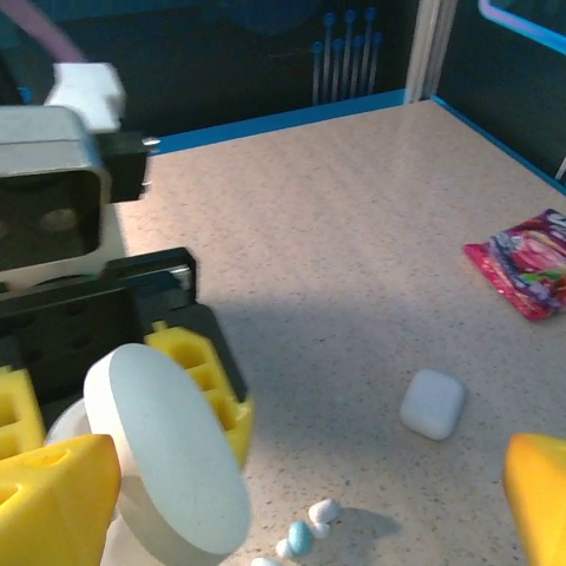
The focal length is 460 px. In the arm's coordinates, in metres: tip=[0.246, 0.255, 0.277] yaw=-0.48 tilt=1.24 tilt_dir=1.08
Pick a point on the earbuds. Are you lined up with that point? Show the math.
Earbuds: at (303, 535)
Going straight down, the gripper lands: below the image
Gap right in the image ≈ 0.006 m
Gap up in the image ≈ 0.060 m
Image right, in the arm's axes = (cos(yaw), sin(yaw)) = (cos(-0.48), sin(-0.48)) = (0.887, -0.462)
Image up, in the arm's axes = (-sin(yaw), cos(yaw)) = (0.462, 0.887)
Move = gap right × image right + gap up × image up = 0.006 × (0.887, -0.462) + 0.060 × (0.462, 0.887) = (0.033, 0.050) m
Goal = tip + move = (0.246, 0.255) + (0.033, 0.050) = (0.279, 0.305) m
Length of the move = √(0.033² + 0.050²) = 0.060 m
Lined up (within 0.02 m)? 0.060 ≥ 0.02, so no
